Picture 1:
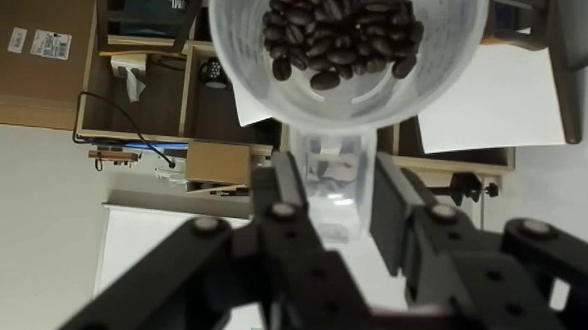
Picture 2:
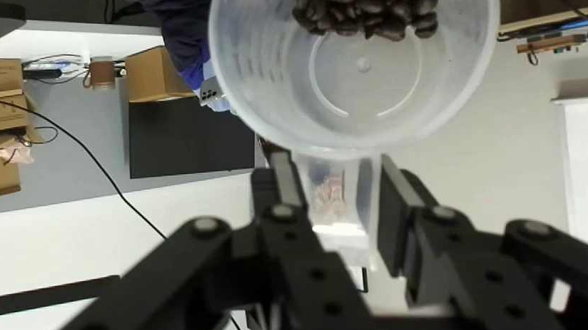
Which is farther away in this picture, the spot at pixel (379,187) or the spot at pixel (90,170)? The spot at pixel (90,170) is further away.
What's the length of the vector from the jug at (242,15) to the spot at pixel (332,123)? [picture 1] I get 46 millimeters.
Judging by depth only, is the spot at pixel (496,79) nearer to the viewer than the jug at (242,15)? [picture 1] no
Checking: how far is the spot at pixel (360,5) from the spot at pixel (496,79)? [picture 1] About 1304 millimeters apart.
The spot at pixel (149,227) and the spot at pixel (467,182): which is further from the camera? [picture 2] The spot at pixel (149,227) is the farther one.
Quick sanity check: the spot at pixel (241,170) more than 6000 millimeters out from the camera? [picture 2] no
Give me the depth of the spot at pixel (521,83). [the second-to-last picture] It's roughly 1352 millimeters from the lens.
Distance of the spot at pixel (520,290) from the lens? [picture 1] It's roughly 101 millimeters from the lens.
